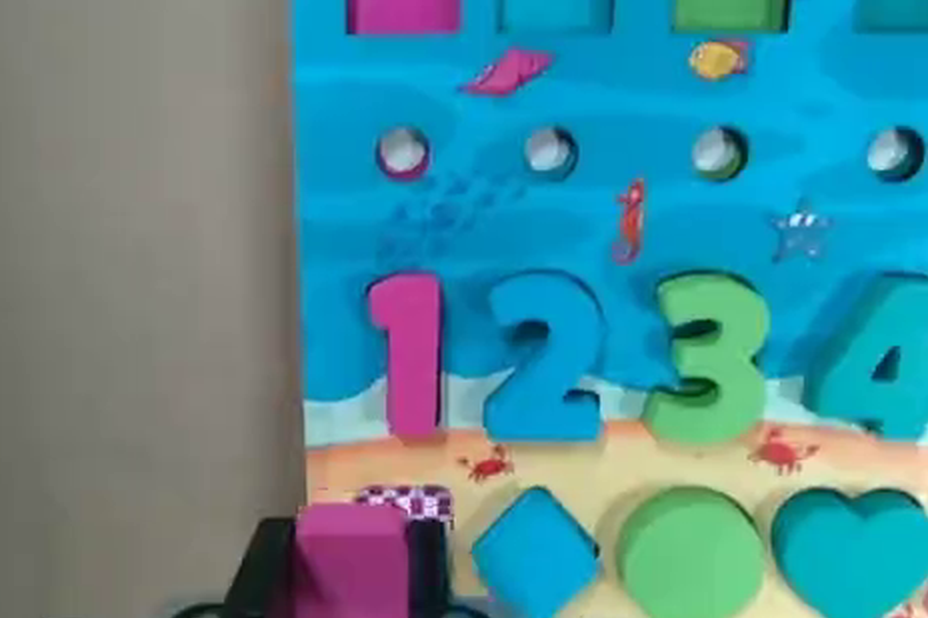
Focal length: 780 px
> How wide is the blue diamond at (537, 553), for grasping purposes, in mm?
~28 millimeters
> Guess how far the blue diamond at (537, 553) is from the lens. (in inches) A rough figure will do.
~7 inches
